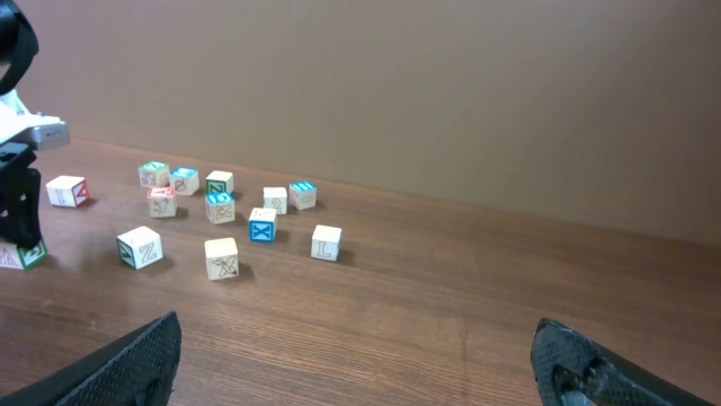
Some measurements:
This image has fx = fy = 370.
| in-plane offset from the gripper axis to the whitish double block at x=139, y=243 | left by 22.4 cm and down by 12.1 cm |
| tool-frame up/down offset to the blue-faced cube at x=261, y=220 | down by 13.3 cm |
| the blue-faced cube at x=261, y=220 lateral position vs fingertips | left by 11.7 cm |
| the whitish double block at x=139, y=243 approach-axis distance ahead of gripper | 24.6 cm |
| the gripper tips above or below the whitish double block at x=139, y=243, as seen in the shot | below |
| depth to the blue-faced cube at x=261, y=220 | 44.1 cm |
